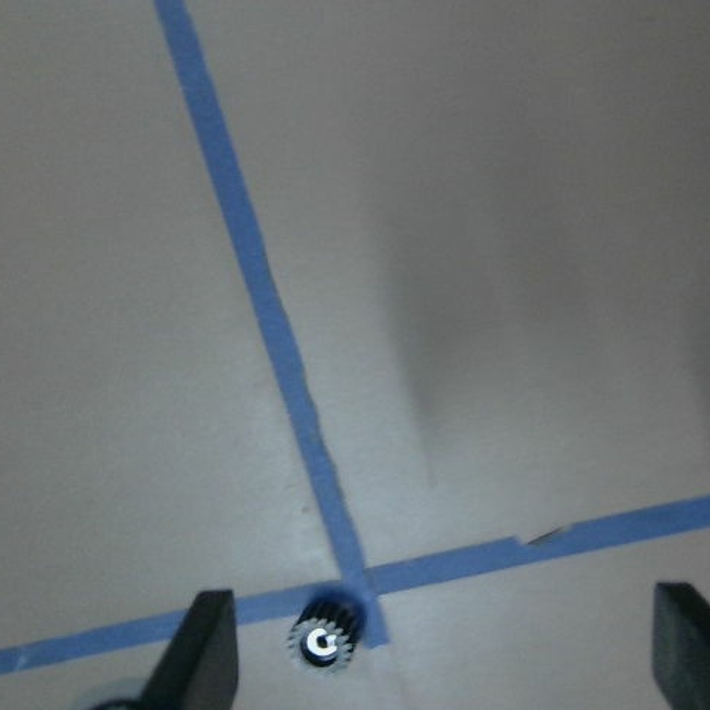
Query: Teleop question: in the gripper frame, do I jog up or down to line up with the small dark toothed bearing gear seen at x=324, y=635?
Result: In the tool frame, the vertical direction toward the small dark toothed bearing gear seen at x=324, y=635 is down.
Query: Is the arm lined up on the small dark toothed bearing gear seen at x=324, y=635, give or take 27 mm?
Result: No
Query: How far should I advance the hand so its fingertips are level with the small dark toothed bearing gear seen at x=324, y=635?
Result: To be level with the small dark toothed bearing gear seen at x=324, y=635, the gripper must still advance 62 mm.
